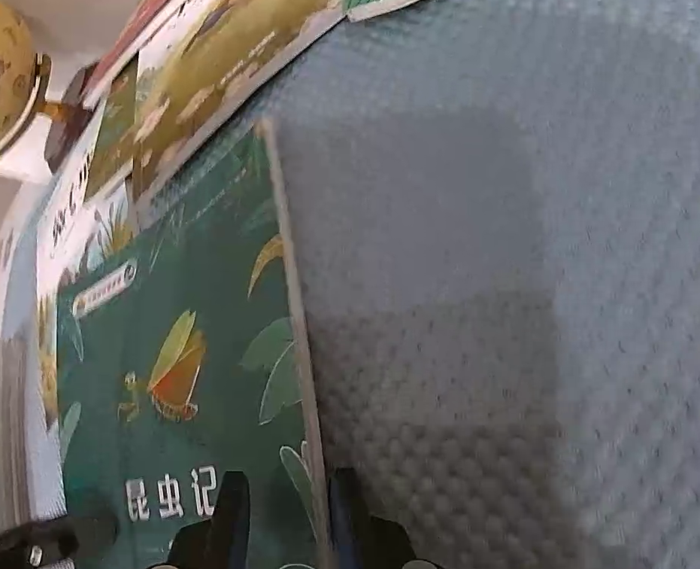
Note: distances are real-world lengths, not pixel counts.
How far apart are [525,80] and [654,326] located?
6.6cm

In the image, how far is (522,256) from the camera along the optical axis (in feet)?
0.32

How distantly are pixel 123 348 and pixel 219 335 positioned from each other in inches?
2.56

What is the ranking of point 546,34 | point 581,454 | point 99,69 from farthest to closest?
1. point 99,69
2. point 546,34
3. point 581,454

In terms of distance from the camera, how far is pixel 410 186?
0.12 metres

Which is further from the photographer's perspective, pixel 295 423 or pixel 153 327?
pixel 153 327

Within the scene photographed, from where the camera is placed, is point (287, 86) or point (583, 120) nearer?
point (583, 120)

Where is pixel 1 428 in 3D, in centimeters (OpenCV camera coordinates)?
(-31.2, 11.8, 31.6)

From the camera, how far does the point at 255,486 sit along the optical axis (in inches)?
4.87

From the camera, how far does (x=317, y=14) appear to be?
0.495 feet

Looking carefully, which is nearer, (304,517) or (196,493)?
(304,517)

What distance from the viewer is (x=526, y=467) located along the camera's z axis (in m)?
0.09

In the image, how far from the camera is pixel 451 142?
114 millimetres

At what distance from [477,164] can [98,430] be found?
189mm

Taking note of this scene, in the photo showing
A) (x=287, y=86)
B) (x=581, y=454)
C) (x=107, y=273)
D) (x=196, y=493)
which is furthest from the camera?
(x=107, y=273)

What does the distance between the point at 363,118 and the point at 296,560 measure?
0.424ft

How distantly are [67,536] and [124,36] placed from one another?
1.201 ft

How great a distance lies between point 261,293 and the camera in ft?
0.45

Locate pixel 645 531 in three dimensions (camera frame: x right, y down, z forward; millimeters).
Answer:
(58, 42, 66)

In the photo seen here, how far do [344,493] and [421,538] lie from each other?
0.84 inches

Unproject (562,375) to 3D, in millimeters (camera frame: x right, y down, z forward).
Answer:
(43, 16, 85)

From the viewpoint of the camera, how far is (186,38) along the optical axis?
226mm

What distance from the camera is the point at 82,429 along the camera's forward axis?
19.2 centimetres
